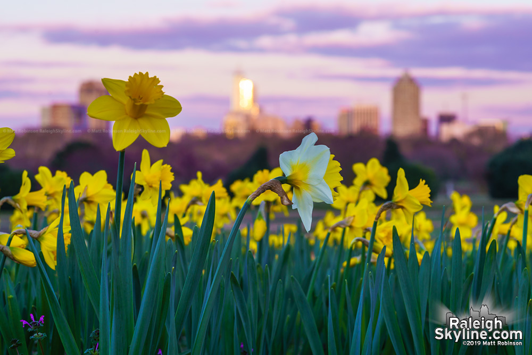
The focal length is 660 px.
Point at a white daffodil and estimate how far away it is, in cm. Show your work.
Position in the image: (307, 176)
Edge pixels: (306, 135), (309, 229)
Size in pixels = √((309 − 306)² + (229 − 135)²) = 94 px
True size ≈ 9.0 cm
Depth = focal length × true size / size in pixels = 660 × 9.0 / 94 = 63.2 cm
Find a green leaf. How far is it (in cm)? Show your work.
Position in the image: (64, 273)
Edge pixels: (63, 187), (72, 332)
Size in pixels = √((72 − 63)² + (332 − 187)²) = 145 px
True size ≈ 16.7 cm
Depth = focal length × true size / size in pixels = 660 × 16.7 / 145 = 76.0 cm
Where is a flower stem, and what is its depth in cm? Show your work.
Position in the image: (119, 188)
Edge pixels: (117, 228), (122, 150)
Size in pixels = √((122 − 117)² + (228 − 150)²) = 78 px
True size ≈ 7.5 cm
Depth = focal length × true size / size in pixels = 660 × 7.5 / 78 = 63.5 cm
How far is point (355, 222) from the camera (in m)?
0.919
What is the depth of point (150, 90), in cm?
61.3
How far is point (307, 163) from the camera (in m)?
0.640
